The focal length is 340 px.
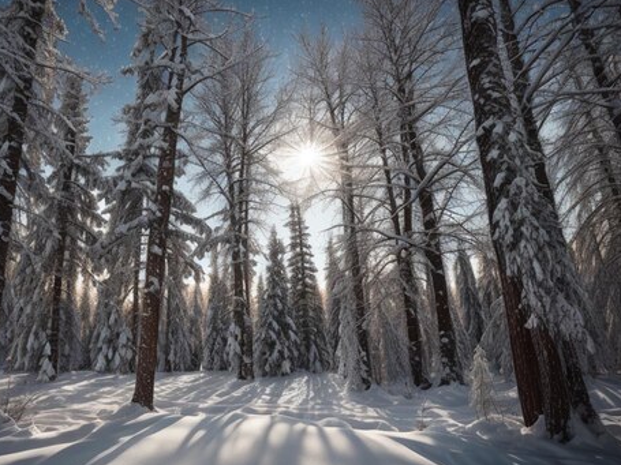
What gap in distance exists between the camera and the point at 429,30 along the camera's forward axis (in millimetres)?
8580

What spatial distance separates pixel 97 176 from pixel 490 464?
1542 centimetres

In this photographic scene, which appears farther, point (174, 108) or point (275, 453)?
point (174, 108)

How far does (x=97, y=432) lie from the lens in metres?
3.97

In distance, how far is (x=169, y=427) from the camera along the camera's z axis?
3.96 m

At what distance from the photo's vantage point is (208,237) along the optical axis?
12.8m

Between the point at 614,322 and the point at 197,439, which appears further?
the point at 614,322

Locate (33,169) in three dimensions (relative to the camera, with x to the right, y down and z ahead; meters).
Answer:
(-7.14, -1.62, 7.78)

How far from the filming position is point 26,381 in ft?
37.0

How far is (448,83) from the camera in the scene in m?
8.49

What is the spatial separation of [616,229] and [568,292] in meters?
9.55

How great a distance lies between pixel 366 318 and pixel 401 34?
25.7ft

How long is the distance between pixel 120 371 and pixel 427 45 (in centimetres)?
1859

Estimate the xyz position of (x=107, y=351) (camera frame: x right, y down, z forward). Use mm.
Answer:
(-11575, 6709, 17706)

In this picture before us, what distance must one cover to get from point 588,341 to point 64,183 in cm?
1693

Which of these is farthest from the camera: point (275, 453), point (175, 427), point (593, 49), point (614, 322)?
point (614, 322)

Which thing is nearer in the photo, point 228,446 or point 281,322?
point 228,446

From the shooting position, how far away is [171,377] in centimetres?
1609

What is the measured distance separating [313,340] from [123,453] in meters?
23.6

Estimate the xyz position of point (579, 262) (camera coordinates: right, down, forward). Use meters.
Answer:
(8.10, 0.91, 11.58)

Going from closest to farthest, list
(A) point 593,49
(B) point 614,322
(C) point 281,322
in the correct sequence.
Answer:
(A) point 593,49, (B) point 614,322, (C) point 281,322

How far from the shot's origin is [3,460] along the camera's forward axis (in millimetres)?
2716

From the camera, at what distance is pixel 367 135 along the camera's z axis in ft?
32.3
